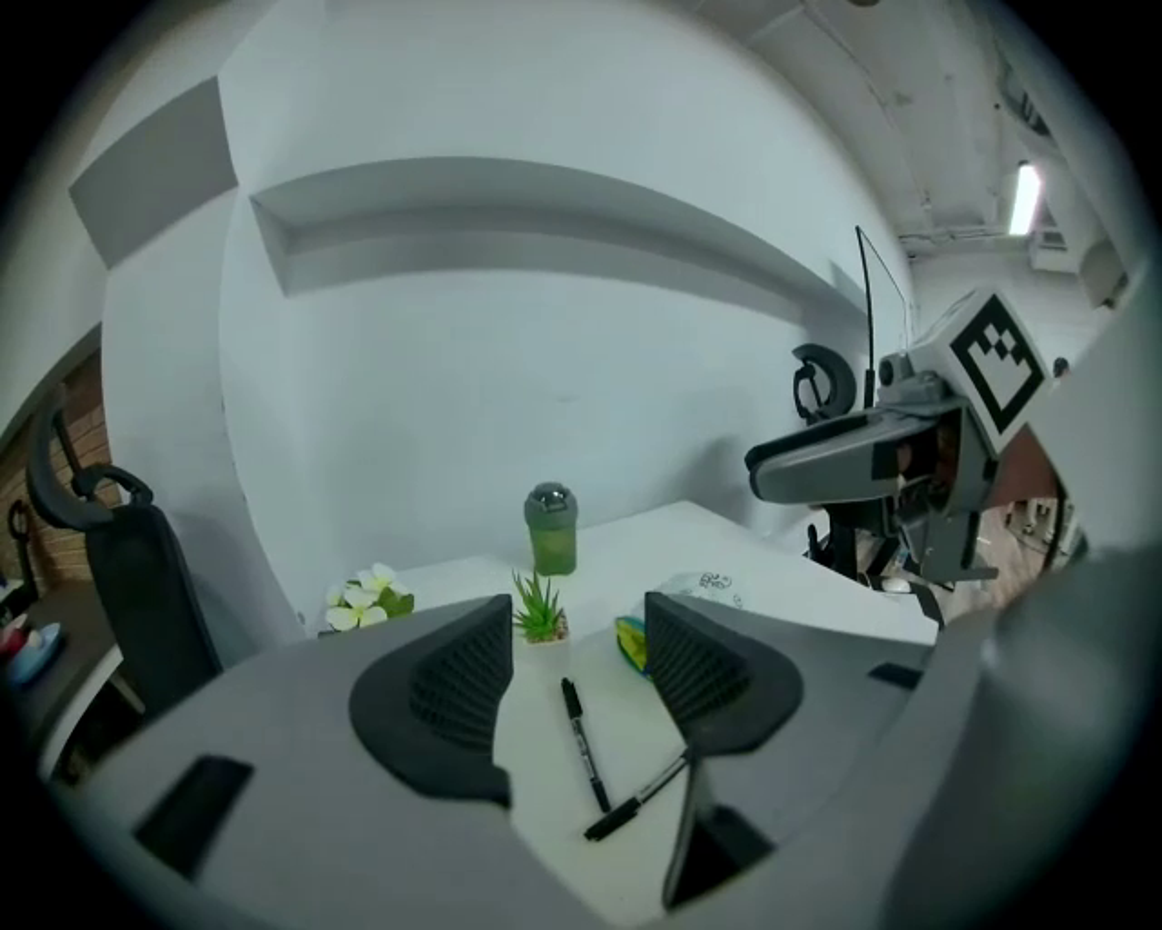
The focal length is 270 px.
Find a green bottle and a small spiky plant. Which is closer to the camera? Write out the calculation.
Green bottle: at (551, 505), depth: about 40.6 cm
Small spiky plant: at (541, 622), depth: about 27.3 cm
Comparison: 27.3 < 40.6
Closer to the camera: small spiky plant
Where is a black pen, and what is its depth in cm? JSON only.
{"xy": [567, 685], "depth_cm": 24.8}
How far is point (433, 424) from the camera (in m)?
0.523
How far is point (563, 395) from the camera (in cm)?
61.5
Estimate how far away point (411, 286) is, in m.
0.444
